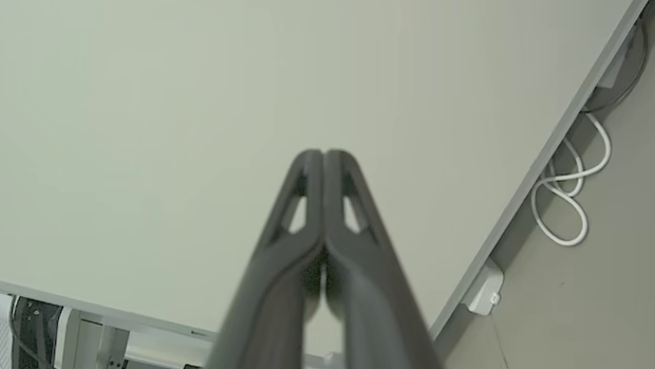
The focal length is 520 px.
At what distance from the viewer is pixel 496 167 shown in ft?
2.691

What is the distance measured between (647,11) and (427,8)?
361mm

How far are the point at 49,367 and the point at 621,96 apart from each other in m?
1.290

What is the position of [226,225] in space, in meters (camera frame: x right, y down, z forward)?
(-0.171, 0.068, 0.873)

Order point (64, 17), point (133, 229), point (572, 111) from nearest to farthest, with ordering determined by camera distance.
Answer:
point (64, 17), point (572, 111), point (133, 229)

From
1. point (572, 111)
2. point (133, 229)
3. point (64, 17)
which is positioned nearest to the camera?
point (64, 17)

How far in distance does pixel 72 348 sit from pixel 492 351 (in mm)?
905

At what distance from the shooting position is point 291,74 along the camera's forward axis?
0.724 metres

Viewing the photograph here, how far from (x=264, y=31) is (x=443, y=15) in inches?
9.56

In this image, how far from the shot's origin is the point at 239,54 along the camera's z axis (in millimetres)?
706

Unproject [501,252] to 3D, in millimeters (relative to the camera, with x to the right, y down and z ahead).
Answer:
(328, 128, 995)

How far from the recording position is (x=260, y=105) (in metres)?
0.750

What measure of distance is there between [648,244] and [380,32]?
44.4 centimetres

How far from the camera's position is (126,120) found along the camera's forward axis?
29.90 inches

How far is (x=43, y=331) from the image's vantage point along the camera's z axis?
1177 millimetres

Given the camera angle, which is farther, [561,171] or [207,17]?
[561,171]

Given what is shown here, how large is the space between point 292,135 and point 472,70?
11.05 inches

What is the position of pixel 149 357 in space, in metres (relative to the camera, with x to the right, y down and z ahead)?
(-0.796, 0.768, 2.358)

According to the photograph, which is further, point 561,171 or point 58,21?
point 561,171

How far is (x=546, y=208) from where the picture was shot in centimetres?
88.9

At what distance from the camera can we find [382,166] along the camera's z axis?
81.4cm

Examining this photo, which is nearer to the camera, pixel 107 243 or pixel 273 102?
pixel 273 102

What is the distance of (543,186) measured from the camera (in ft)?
2.995
